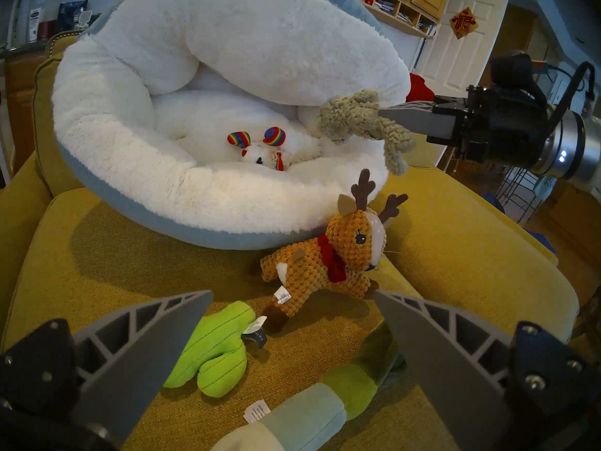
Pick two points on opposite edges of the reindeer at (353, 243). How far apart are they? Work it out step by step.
Real size: about 21.8 cm
Opposite edges: (266, 321), (407, 196)
Apparent size = sqrt((407 - 266)^2 + (321 - 196)^2) = 188 px
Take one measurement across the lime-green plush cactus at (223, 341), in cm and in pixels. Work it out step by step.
Real size: about 8.7 cm
Opposite edges: (198, 387), (246, 303)
Apparent size = sqrt((246 - 198)^2 + (387 - 303)^2) = 97 px
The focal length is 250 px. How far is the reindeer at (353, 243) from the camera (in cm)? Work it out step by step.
Depth = focal length * real size / apparent size = 250 * 21.8 / 188 = 29.0 cm
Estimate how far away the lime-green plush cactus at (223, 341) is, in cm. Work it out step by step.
Depth = focal length * real size / apparent size = 250 * 8.7 / 97 = 22.4 cm
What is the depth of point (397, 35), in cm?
212.6
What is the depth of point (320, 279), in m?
0.275
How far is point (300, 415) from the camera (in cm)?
17.0
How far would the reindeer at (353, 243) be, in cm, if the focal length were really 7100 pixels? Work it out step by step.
Depth = focal length * real size / apparent size = 7100 * 21.8 / 188 = 823.3 cm
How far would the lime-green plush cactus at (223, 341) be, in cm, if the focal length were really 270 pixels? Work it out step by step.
Depth = focal length * real size / apparent size = 270 * 8.7 / 97 = 24.2 cm
